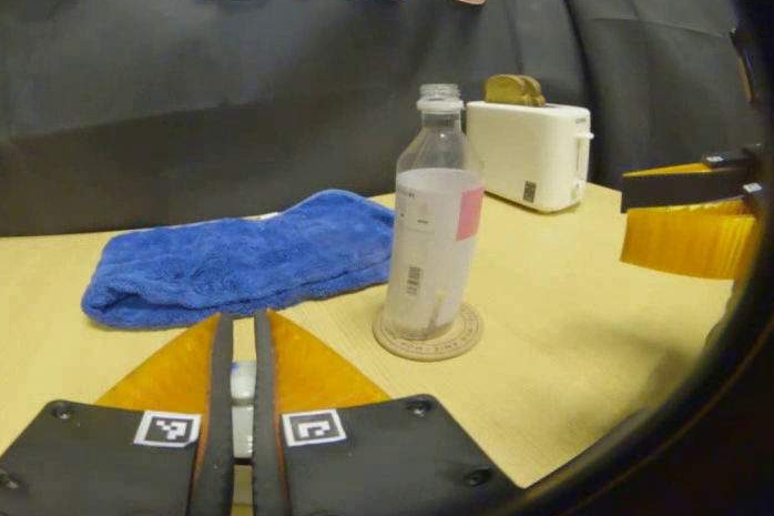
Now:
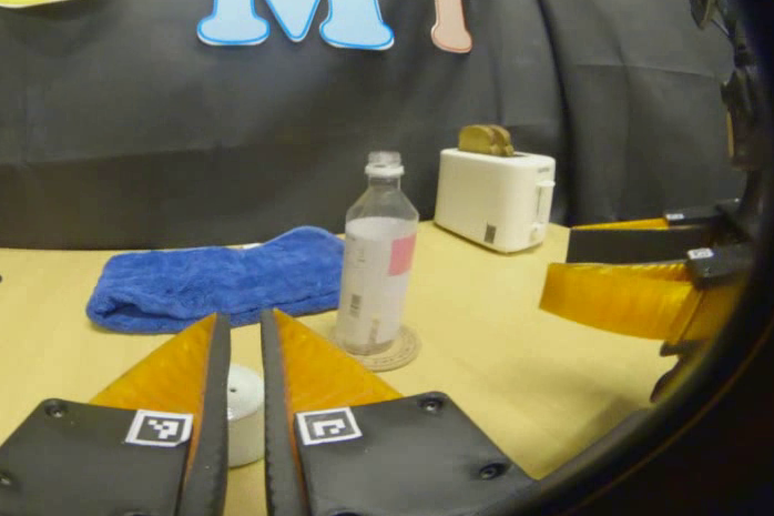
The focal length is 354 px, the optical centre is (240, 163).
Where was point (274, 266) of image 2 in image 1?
[300, 238]
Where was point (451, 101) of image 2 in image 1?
[470, 54]
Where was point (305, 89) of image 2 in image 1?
[316, 39]
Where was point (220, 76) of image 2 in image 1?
[222, 27]
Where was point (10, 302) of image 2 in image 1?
[3, 297]
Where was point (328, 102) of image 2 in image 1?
[343, 54]
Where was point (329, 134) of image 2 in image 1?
[347, 89]
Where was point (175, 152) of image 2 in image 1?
[177, 115]
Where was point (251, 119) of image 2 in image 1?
[259, 75]
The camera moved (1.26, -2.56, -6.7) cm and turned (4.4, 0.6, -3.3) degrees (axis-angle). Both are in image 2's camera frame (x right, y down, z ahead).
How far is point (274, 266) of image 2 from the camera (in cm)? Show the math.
Match in image 1: (300, 238)
Lens distortion: too large to triangulate
Depth ≈ 45.0 cm
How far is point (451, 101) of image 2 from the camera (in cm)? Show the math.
Match in image 1: (470, 54)
Lens distortion: too large to triangulate
Depth ≈ 67.9 cm
